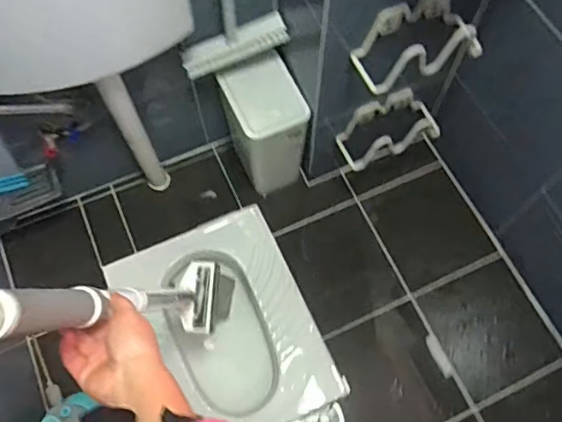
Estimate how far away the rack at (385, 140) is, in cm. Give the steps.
Edges: (338, 148), (428, 110)
Actual size ~ 24.0 cm
Size in pixels = sqrt((428 - 338)**2 + (148 - 110)**2) = 98 px
Focal length ~ 520 px
Depth = focal length * actual size / size in pixels = 520 * 24.0 / 98 = 127.3 cm
